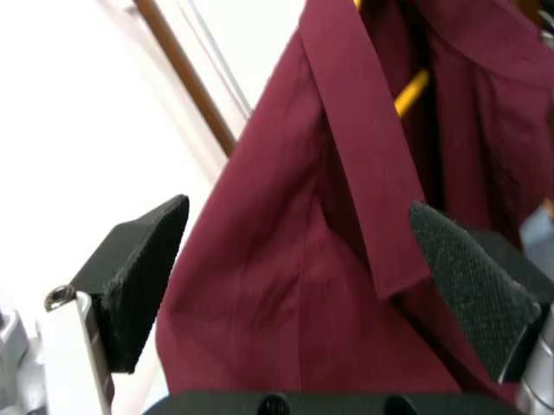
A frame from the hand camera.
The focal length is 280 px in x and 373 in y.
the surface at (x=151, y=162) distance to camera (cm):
78.3
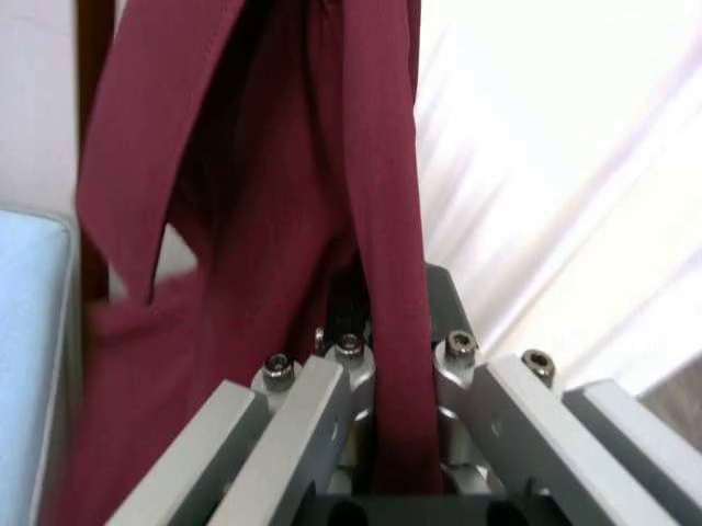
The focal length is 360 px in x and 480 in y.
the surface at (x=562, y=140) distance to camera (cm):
40.9
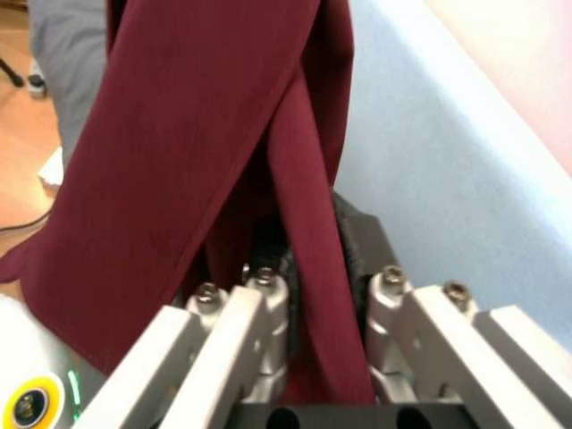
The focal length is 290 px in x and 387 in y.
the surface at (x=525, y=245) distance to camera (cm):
47.3
